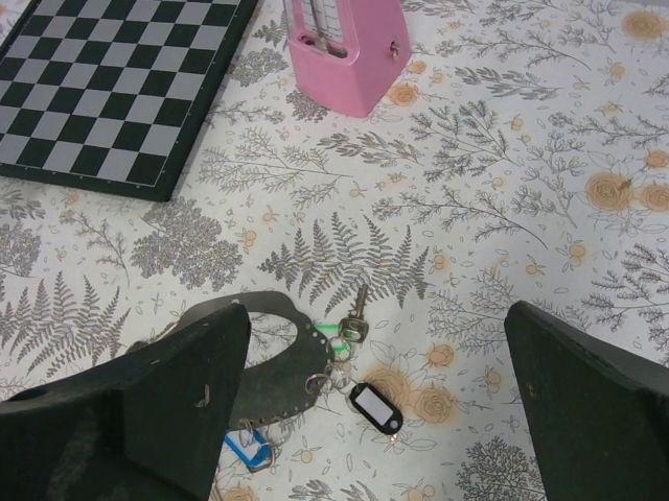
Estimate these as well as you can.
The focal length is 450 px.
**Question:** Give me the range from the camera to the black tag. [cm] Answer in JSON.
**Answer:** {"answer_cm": 35.6}

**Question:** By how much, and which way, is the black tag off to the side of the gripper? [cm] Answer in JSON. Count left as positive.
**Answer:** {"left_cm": -0.3}

